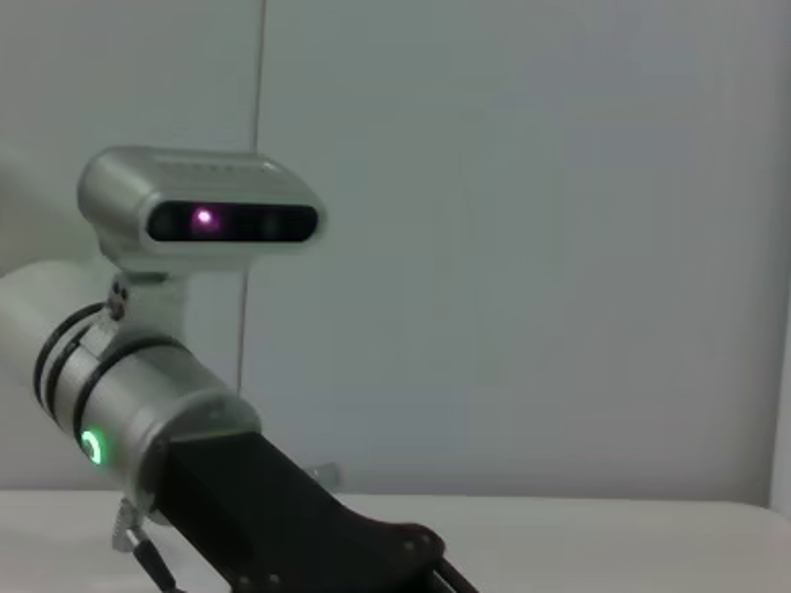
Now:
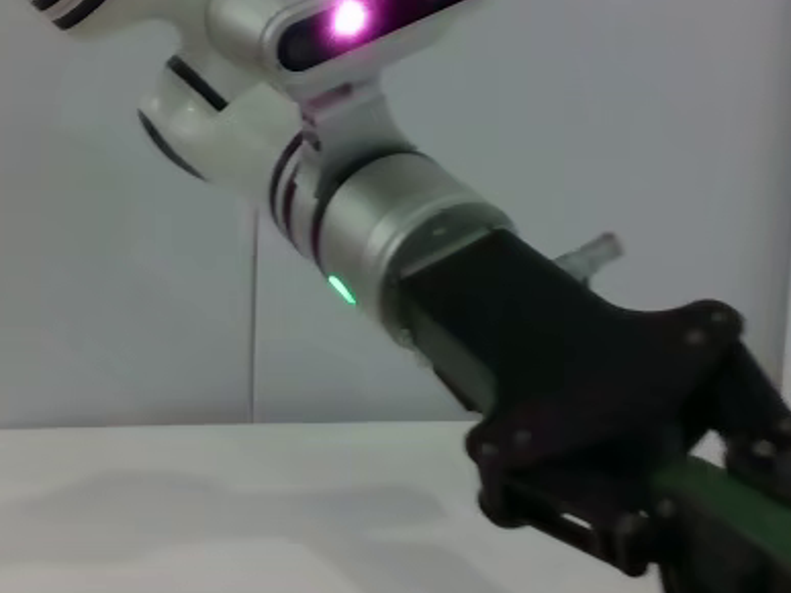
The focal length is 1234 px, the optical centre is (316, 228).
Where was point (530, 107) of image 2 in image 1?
[523, 182]
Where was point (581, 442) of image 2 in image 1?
moved
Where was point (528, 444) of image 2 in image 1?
moved
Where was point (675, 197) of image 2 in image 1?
[668, 277]
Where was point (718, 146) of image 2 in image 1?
[712, 227]
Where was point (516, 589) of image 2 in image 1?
out of view
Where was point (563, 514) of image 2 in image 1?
moved
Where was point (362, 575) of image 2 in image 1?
out of view
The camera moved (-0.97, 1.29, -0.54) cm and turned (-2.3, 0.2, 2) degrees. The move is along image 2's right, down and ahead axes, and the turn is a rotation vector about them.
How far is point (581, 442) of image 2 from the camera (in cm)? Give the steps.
In image 1: it moved, so can't triangulate
Estimated depth ≈ 33.9 cm
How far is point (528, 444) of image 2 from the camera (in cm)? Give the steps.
In image 1: it moved, so can't triangulate
Estimated depth ≈ 34.3 cm
